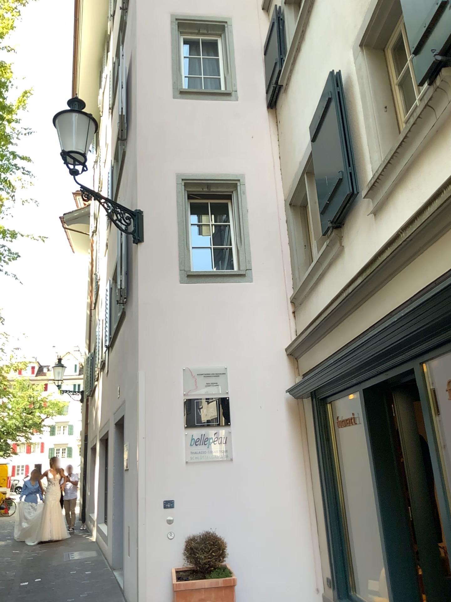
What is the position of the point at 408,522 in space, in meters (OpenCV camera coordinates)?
(1.37, 1.67, 3.76)

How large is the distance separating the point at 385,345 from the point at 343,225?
4.50 feet

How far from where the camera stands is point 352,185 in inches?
148

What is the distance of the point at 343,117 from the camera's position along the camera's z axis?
4.02 meters

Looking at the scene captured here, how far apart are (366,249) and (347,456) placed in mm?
2050

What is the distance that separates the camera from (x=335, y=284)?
4234 millimetres

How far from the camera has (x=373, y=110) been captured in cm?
369

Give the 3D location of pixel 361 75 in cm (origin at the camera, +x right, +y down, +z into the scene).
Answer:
(104, -172, 385)

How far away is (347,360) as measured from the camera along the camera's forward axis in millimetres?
3543

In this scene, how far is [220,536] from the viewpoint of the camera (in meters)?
4.64

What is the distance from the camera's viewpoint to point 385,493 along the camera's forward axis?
12.5 feet

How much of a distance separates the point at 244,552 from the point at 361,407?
182cm

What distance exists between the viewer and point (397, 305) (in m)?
2.91

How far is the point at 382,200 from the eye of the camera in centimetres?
334

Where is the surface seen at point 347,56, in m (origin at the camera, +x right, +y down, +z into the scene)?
(0.97, -1.95, 4.02)
